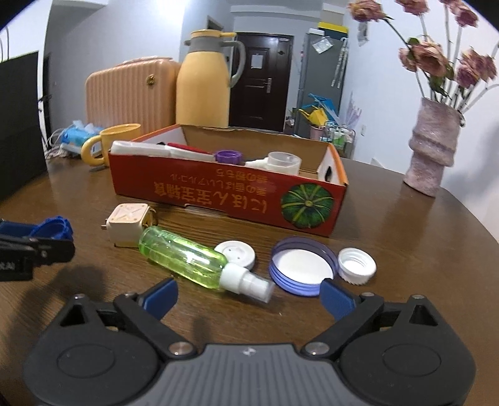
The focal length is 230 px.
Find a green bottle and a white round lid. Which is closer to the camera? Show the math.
Green bottle: pixel (191, 259), depth: about 18.5 cm
White round lid: pixel (238, 253), depth: about 22.3 cm
Compare the depths: 18.5 < 22.3
Closer: green bottle
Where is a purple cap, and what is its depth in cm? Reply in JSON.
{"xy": [224, 157], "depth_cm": 42.5}
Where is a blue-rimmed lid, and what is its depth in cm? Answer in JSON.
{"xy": [302, 262], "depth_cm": 22.6}
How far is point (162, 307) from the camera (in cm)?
10.6
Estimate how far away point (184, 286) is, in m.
0.193
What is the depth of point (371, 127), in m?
1.417
